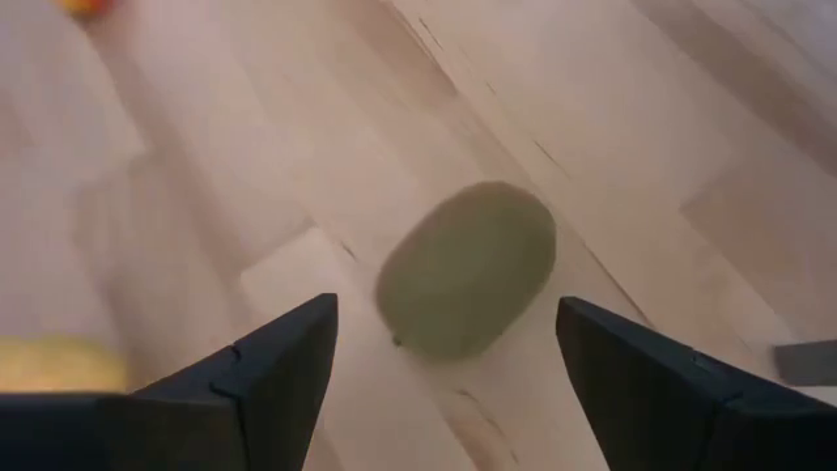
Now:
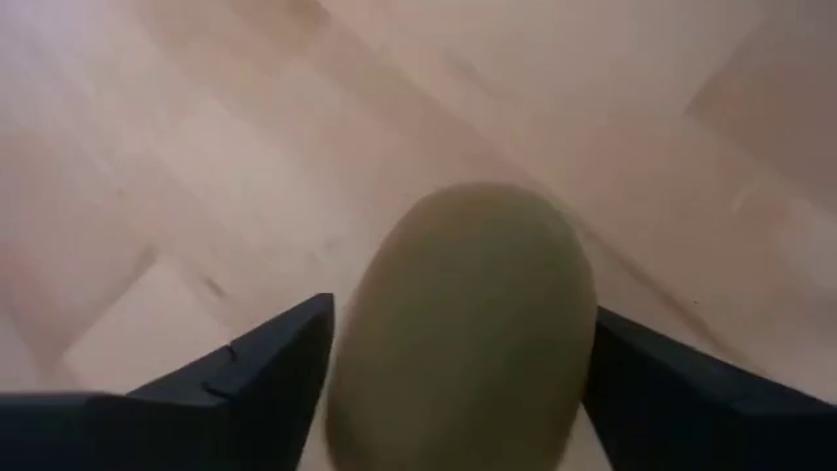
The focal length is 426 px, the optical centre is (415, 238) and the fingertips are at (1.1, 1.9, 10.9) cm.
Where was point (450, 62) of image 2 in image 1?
[530, 135]
